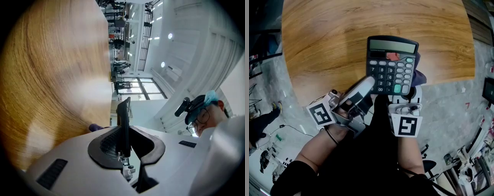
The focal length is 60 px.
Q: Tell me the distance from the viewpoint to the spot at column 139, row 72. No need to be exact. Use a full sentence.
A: The spot at column 139, row 72 sits 6.2 meters from the camera.
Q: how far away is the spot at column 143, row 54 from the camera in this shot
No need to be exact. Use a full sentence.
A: The spot at column 143, row 54 has a depth from the camera of 5.1 meters.
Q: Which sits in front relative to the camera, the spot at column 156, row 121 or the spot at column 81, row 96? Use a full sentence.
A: Of the spot at column 156, row 121 and the spot at column 81, row 96, the lower depth value goes to the spot at column 81, row 96.
